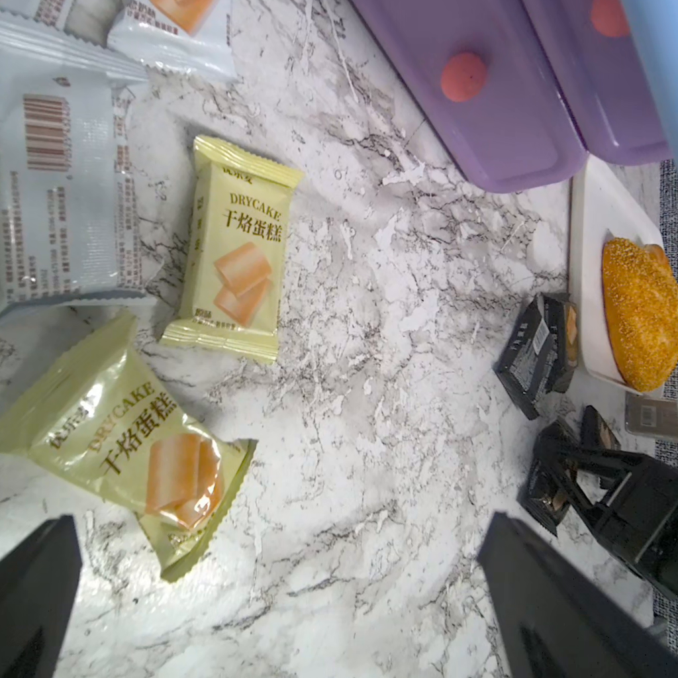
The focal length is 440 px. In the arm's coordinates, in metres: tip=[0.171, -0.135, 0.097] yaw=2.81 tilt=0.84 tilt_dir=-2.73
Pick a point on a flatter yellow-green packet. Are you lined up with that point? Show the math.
Flatter yellow-green packet: at (235, 249)
Spot straight below the gripper: (147, 460)
Offset right in the image ≈ 0.039 m
Offset up in the image ≈ 0.071 m
Image right, in the arm's axes = (cos(yaw), sin(yaw)) = (cos(2.81), sin(2.81)) = (-0.946, 0.326)
Image up, in the arm's axes = (-sin(yaw), cos(yaw)) = (-0.326, -0.946)
Move = offset right × image right + offset up × image up = 0.039 × (-0.946, 0.326) + 0.071 × (-0.326, -0.946) = (-0.060, -0.054) m
Target = tip + move = (0.171, -0.135) + (-0.060, -0.054) = (0.111, -0.189) m
Length of the move = √((-0.060)² + (-0.054)²) = 0.081 m
Lined up (within 0.02 m)? 0.081 ≥ 0.02, so no
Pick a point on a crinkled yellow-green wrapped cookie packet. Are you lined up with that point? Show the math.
Crinkled yellow-green wrapped cookie packet: at (126, 453)
Spot straight below the gripper: (147, 460)
Offset right in the image ≈ -0.006 m
Offset up in the image ≈ 0.003 m
Image right, in the arm's axes = (cos(yaw), sin(yaw)) = (cos(2.81), sin(2.81)) = (-0.946, 0.326)
Image up, in the arm's axes = (-sin(yaw), cos(yaw)) = (-0.326, -0.946)
Move = offset right × image right + offset up × image up = -0.006 × (-0.946, 0.326) + 0.003 × (-0.326, -0.946) = (0.005, -0.005) m
Target = tip + move = (0.171, -0.135) + (0.005, -0.005) = (0.176, -0.140) m
Length of the move = √(0.005² + (-0.005)²) = 0.007 m
Lined up (within 0.02 m)? 0.007 < 0.02, so yes
